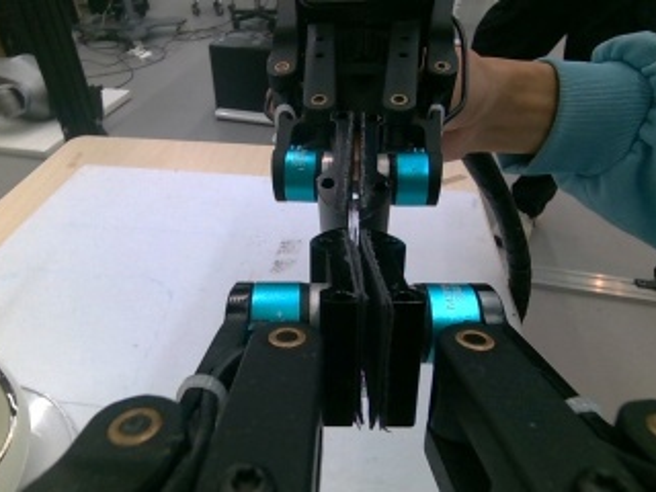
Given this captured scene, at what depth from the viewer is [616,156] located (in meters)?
0.270

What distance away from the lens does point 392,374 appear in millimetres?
83

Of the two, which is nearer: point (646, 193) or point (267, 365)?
point (267, 365)

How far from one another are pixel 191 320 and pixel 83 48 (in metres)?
3.175

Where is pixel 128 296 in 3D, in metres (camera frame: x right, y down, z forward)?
(-0.181, 0.045, 0.394)

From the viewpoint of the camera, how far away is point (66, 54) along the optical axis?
114.9 cm

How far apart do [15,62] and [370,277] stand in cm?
237.9

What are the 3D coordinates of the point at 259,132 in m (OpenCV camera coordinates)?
(-0.311, -0.513, 1.994)

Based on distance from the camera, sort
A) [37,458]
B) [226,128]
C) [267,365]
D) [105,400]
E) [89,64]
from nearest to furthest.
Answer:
[267,365]
[37,458]
[105,400]
[226,128]
[89,64]

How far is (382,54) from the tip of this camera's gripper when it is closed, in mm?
87

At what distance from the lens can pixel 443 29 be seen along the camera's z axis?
15.0 centimetres

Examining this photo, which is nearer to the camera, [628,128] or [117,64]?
[628,128]

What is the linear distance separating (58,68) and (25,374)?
3.692ft

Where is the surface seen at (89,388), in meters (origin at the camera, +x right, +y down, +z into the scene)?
(-0.178, 0.106, 0.323)

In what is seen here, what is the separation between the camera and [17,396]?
0.236m

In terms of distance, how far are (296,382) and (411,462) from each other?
0.882 feet

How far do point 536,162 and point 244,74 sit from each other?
76.27 inches

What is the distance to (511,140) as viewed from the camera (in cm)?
25.6

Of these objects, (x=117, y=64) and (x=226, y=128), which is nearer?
(x=226, y=128)

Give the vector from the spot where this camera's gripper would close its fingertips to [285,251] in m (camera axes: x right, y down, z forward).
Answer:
(-0.048, -0.002, 0.337)

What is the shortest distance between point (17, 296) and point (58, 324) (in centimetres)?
6.0

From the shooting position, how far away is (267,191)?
1.746 feet

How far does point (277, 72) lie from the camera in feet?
0.487

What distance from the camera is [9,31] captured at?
2452 millimetres

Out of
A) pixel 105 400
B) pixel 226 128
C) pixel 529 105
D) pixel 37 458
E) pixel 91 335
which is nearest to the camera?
pixel 529 105

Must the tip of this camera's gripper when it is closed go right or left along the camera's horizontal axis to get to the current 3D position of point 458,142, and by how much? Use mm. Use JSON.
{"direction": "right", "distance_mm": 67}

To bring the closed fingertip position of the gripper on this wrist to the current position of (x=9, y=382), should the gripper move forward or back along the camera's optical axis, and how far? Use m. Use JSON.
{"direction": "forward", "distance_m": 0.122}
